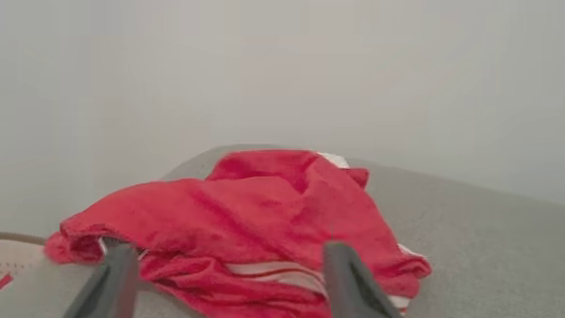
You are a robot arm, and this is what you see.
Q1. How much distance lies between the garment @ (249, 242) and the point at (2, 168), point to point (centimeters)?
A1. 68.3 cm.

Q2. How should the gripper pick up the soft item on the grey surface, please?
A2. Pinch a raised fold gently

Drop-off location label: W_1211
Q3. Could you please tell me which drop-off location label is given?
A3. The drop-off location label is W_1211.

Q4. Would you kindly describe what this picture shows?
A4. A crumpled red cloth item with white trim lies on a grey surface in front of a plain pale wall, with two blurry gripper fingers at the bottom edge.

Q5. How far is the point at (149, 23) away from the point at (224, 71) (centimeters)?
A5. 15.4 cm.

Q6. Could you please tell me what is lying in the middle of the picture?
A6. A crumpled red cloth

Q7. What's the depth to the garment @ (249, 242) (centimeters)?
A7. 29.2 cm.

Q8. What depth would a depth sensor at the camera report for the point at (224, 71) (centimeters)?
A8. 74.4 cm.

